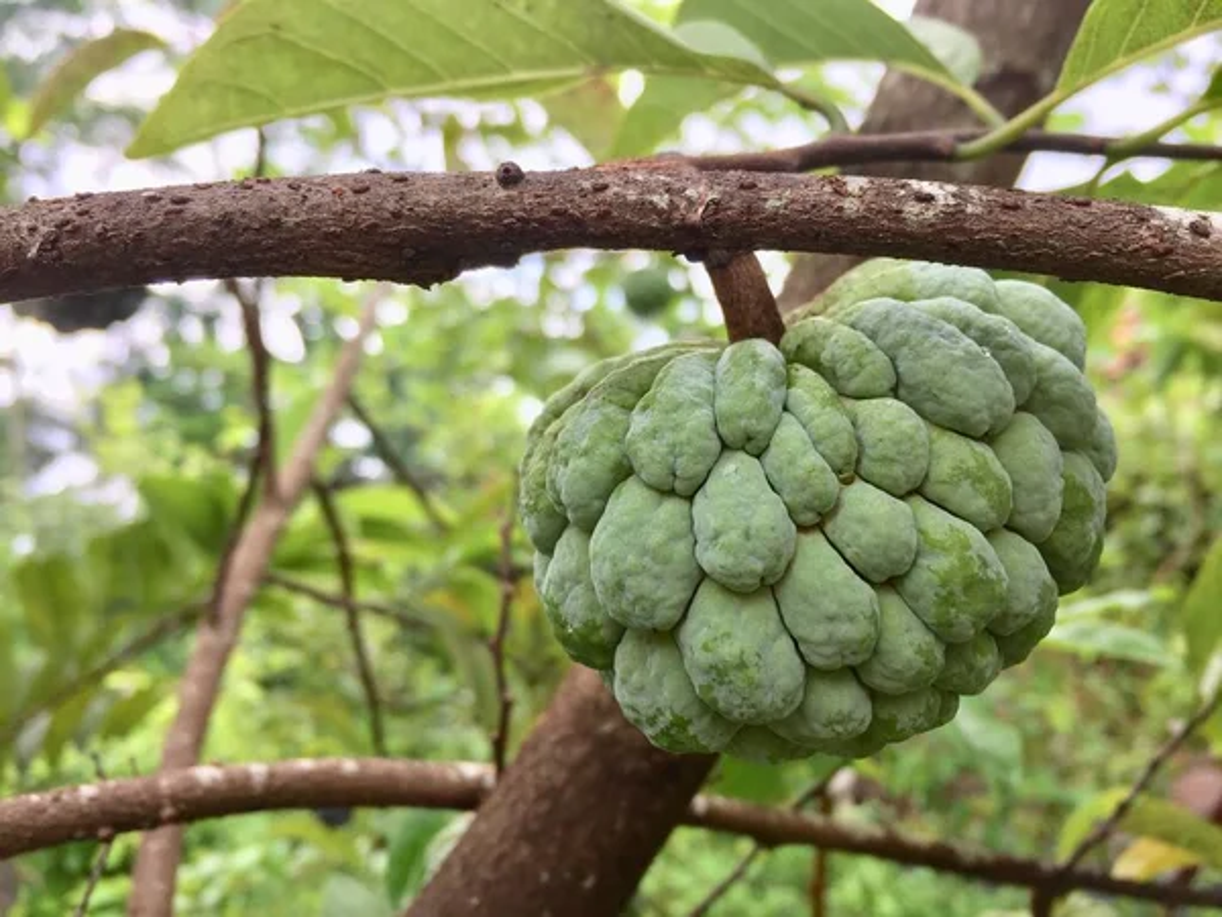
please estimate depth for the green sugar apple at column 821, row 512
25.0 cm
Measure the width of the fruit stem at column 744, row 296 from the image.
0.8 cm
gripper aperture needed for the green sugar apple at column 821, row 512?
8.9 cm
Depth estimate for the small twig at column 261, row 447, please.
44.6 cm
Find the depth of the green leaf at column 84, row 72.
44.1 cm
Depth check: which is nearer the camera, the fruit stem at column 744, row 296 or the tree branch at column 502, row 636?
the fruit stem
